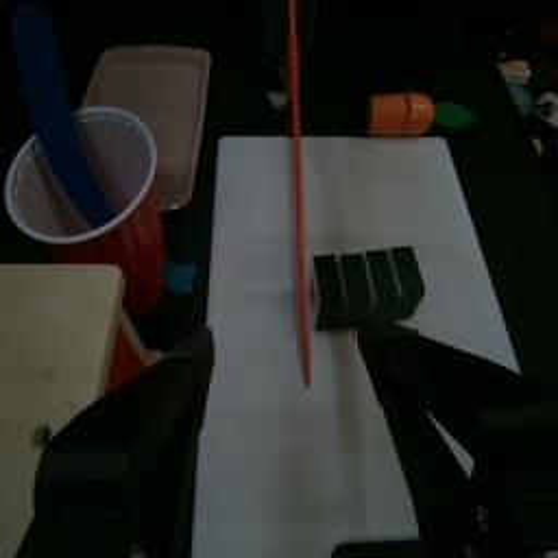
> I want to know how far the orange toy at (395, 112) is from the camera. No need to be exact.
40 cm
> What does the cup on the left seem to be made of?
Plastic
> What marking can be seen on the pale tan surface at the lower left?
It has a small dark round spot, like a knot or hole, near its lower right edge.
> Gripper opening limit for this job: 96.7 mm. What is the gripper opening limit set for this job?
The gripper opening limit is 96.7 mm.
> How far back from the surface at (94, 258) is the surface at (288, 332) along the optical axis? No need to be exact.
7 cm
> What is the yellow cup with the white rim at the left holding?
The cup with the white rim is red, not yellow, and it holds a long blue object.
